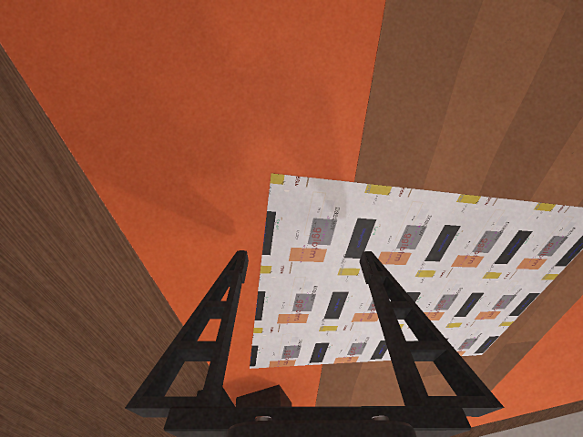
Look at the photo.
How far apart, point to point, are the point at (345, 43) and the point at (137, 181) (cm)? 13.1 cm
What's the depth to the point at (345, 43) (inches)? 4.1 in
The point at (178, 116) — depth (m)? 0.110 m
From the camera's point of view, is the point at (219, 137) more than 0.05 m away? yes
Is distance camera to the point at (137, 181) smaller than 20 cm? yes
